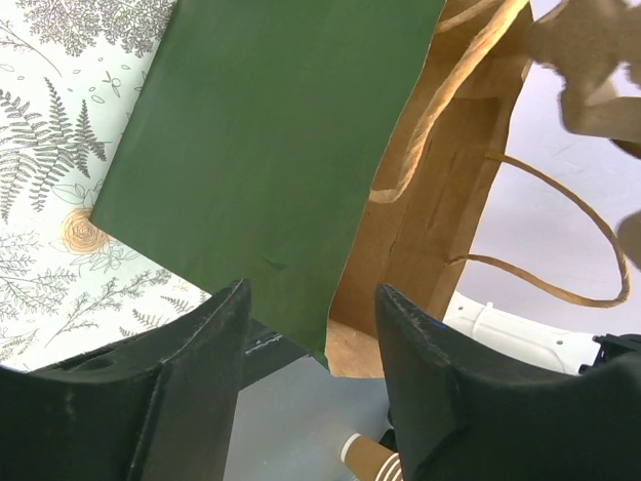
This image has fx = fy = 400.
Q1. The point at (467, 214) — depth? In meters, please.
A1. 0.258

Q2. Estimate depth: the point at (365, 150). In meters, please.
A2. 0.164

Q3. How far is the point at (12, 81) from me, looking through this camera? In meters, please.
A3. 0.276

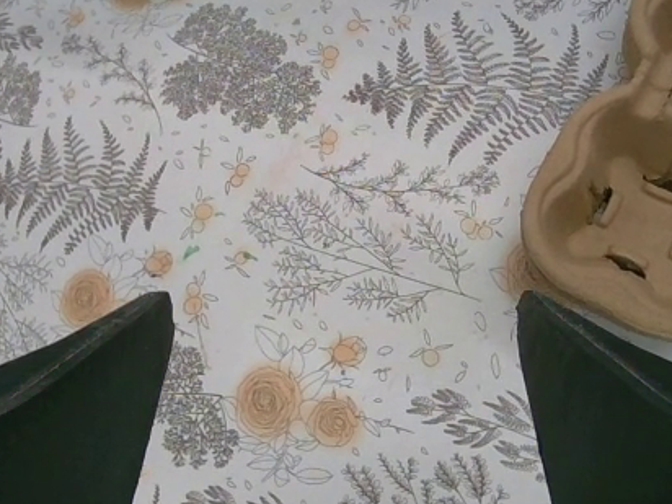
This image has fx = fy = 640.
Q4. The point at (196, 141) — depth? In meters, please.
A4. 0.431

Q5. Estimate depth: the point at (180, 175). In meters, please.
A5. 0.428

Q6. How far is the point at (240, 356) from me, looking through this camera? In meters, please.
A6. 0.385

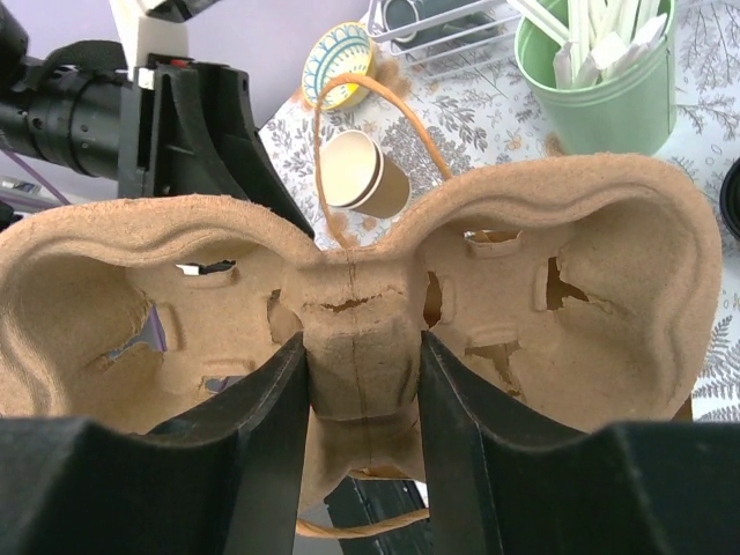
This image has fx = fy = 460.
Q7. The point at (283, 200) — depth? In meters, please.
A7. 0.300

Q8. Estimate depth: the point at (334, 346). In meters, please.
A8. 0.121

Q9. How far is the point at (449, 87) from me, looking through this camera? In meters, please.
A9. 0.568

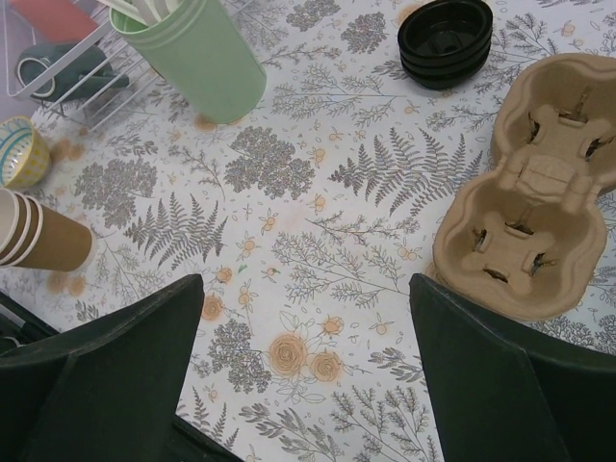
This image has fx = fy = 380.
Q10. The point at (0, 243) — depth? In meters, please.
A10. 0.410

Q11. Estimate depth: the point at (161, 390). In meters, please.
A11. 0.109

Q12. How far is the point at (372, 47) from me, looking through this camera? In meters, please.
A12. 0.454

